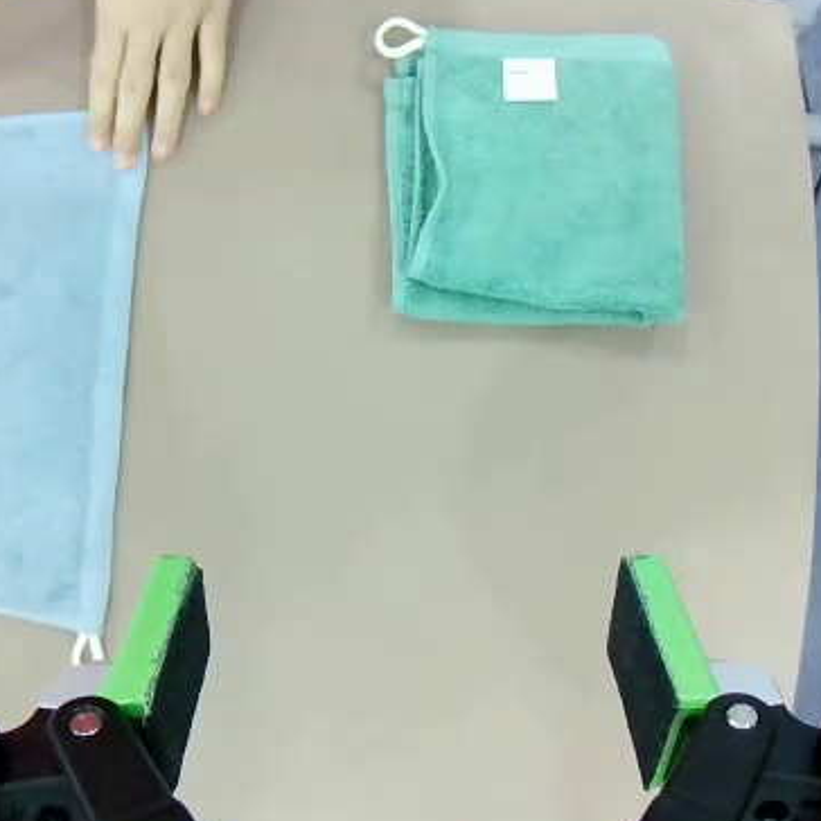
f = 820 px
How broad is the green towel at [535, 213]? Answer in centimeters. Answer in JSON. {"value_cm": 17.7}
